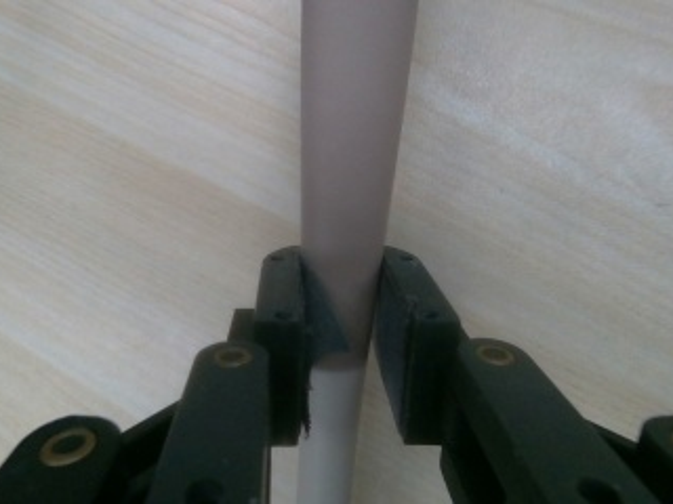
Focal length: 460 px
**Question:** Can you tell how much farther the camera is from pixel (93, 271) than from pixel (255, 374), in centimetres? Format: JSON
**Answer:** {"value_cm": 8.1}

**Question:** Pixel (93, 271) to pixel (631, 137), how far, in centimetres? Format: JSON
**Answer:** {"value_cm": 15.9}

**Question:** What depth does the camera see pixel (631, 137) at, in centimetres? Format: JSON
**Answer:** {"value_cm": 11.9}

**Question:** i need the depth for pixel (427, 242)
Give it in centimetres. Format: JSON
**Answer:** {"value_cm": 12.9}

**Question:** what depth is pixel (400, 51) at
Give it in centimetres. Format: JSON
**Answer:** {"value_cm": 7.1}

**Question:** Give the depth of pixel (146, 200) relative to the camera. Give it in centimetres. Format: JSON
**Answer:** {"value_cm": 13.9}

**Question:** How far away does pixel (329, 141) sit from the point where this was shot, in centimetres? Format: JSON
**Answer:** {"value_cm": 7.3}

